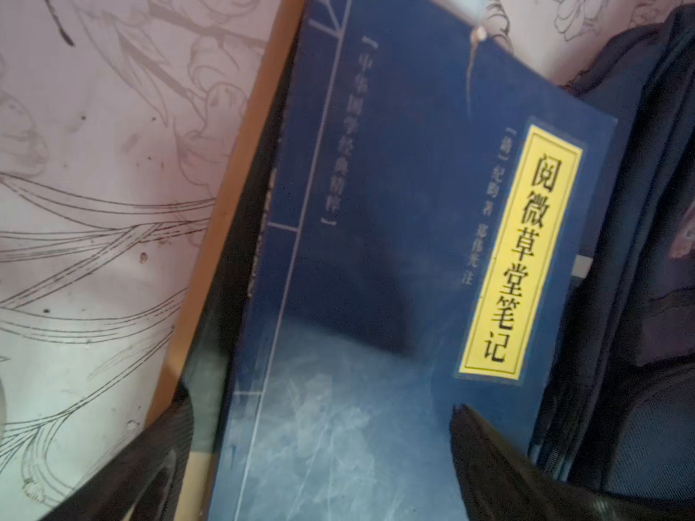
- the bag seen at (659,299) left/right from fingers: 8.0in to the right
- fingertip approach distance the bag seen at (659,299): 3.1in
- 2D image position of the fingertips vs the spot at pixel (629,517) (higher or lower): higher
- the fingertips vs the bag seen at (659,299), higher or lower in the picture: lower
